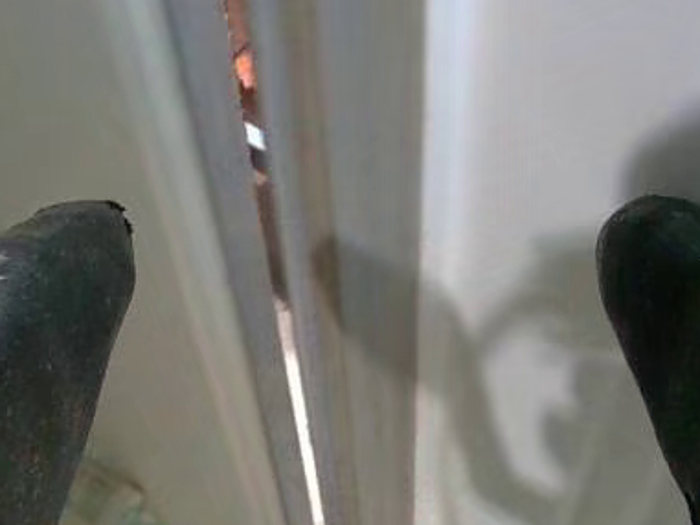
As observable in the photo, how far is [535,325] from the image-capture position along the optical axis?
159 mm

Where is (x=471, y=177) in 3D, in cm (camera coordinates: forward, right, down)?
(14.1, 2.3, -1.6)

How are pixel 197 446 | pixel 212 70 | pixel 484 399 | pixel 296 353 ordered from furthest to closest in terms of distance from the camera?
pixel 197 446 → pixel 296 353 → pixel 484 399 → pixel 212 70

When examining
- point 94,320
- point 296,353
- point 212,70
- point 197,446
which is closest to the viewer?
point 94,320

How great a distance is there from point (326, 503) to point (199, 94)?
0.202 m

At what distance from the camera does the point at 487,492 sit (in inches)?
9.16

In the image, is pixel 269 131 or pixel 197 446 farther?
pixel 197 446

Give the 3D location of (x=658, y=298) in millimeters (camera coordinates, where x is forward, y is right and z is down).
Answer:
(85, 34, 4)

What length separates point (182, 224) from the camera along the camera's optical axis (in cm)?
20.2

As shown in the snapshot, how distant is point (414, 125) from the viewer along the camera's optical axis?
14.2 centimetres

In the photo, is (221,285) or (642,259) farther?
(221,285)

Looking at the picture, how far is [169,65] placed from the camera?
163mm

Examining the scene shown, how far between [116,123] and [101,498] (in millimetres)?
262

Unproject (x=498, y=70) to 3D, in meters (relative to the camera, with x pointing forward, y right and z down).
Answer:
(0.117, 0.024, -0.031)

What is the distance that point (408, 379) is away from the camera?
212mm

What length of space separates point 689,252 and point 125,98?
0.439ft

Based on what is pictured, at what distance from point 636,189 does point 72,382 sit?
3.19 inches

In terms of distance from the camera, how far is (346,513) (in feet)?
1.017

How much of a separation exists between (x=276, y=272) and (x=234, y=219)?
20 millimetres

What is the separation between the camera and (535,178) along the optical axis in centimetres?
12.8

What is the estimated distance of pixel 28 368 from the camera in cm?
6.7

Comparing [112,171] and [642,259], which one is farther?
[112,171]

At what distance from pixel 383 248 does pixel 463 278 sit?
22mm
